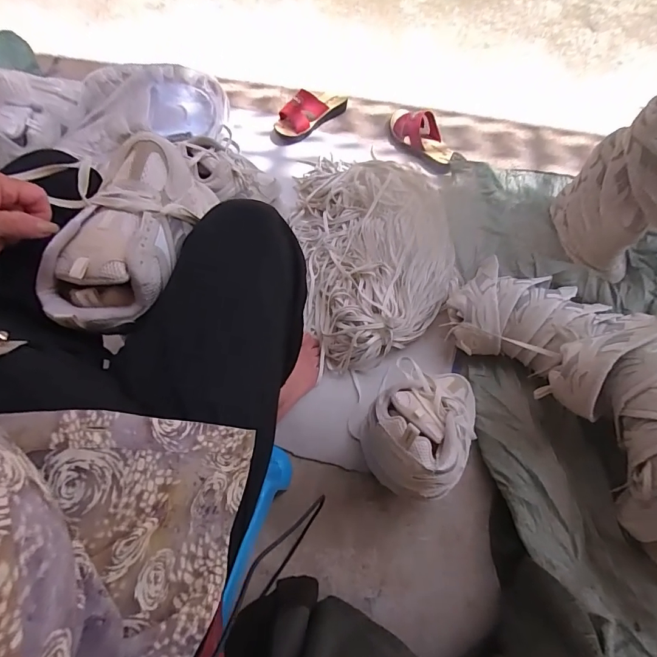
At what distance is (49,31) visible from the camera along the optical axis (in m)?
1.415

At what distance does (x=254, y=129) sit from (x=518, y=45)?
0.905 metres

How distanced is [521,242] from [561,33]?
924 mm

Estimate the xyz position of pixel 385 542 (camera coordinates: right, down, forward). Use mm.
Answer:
(93, 343, 670)

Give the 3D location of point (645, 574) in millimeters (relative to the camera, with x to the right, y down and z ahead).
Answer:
(485, 375, 627)

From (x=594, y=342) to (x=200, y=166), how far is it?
681 millimetres

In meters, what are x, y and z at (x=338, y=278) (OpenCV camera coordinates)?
(0.020, -0.100, 0.806)

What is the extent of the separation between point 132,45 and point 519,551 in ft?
5.852

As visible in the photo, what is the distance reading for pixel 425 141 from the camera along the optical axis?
100.7 centimetres

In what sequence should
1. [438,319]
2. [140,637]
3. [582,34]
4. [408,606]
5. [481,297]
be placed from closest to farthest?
1. [140,637]
2. [408,606]
3. [481,297]
4. [438,319]
5. [582,34]

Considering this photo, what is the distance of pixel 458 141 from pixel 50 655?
1171mm

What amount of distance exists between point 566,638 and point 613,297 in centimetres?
60.4

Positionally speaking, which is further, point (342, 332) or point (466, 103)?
point (466, 103)

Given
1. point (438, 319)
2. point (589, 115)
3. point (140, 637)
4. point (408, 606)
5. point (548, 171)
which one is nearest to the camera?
point (140, 637)

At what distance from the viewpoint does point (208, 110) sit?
89.8 cm

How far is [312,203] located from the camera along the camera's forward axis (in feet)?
3.028

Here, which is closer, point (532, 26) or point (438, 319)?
point (438, 319)

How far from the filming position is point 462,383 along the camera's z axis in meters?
0.618

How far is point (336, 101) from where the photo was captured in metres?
1.055

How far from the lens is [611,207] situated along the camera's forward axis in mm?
786

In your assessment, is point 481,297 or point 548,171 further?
point 548,171

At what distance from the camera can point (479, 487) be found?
705 millimetres

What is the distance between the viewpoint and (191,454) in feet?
0.965
